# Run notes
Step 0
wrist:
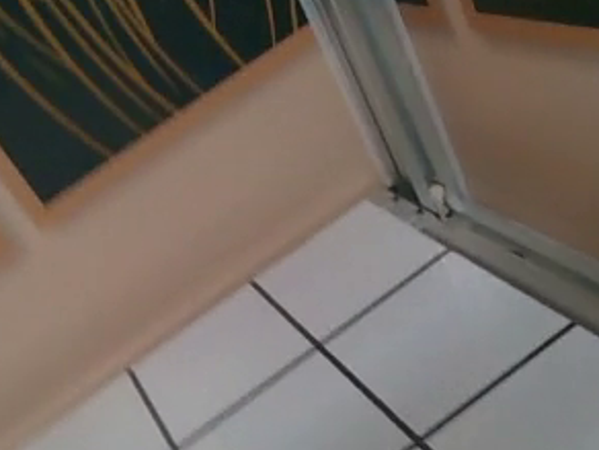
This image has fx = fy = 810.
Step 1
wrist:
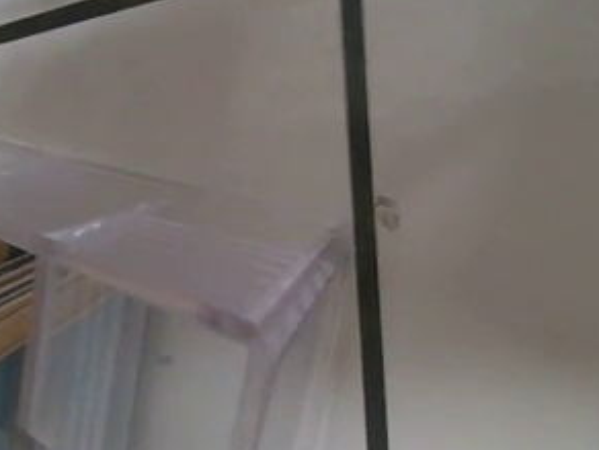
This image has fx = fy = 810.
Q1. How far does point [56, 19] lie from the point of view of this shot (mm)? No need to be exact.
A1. 163 millimetres

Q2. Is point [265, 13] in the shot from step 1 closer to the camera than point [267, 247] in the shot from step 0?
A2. yes

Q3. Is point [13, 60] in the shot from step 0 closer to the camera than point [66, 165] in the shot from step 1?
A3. no

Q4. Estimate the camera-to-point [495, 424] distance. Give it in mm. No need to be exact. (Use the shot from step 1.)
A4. 125 millimetres

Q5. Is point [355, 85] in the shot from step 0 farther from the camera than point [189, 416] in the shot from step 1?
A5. yes

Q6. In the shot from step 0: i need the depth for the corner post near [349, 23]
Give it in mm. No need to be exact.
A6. 533 millimetres

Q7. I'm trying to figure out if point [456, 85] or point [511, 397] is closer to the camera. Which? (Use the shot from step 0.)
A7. point [511, 397]

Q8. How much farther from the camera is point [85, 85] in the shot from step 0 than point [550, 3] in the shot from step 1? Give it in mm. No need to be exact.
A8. 372 millimetres

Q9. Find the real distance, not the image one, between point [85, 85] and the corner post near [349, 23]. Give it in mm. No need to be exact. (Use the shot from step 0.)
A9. 172 millimetres

